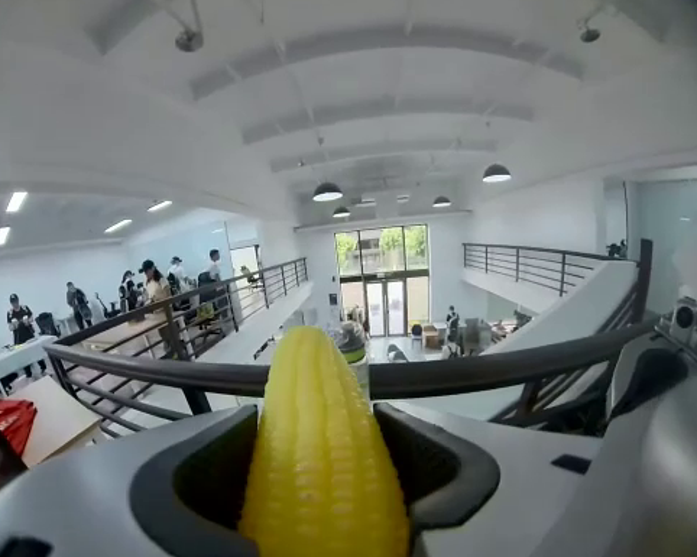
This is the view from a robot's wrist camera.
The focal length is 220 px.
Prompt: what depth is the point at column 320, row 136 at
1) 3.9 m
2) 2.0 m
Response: 1

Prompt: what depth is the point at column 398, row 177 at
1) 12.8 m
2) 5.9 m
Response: 2

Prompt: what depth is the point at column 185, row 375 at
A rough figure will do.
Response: 0.5 m

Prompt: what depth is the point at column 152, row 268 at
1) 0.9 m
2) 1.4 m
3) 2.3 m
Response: 3

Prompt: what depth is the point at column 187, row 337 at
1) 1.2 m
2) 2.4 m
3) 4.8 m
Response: 2

